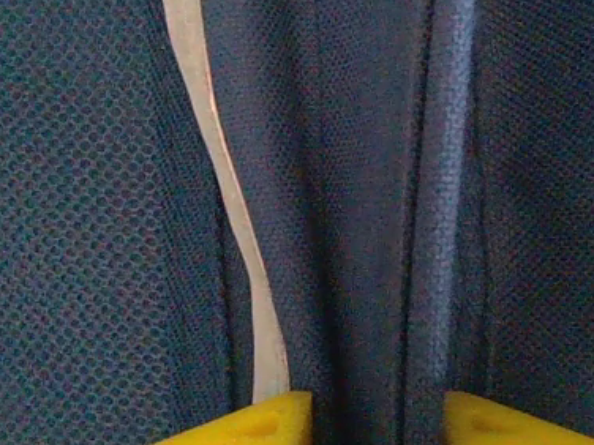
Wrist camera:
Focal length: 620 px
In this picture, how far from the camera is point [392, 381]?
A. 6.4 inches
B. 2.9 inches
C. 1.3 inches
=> B.
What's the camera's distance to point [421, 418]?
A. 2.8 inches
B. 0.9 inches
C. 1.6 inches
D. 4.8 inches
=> A.
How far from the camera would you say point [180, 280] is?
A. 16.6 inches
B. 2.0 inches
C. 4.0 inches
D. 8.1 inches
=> C.
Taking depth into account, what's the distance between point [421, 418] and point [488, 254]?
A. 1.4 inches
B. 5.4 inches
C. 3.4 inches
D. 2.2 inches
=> A.
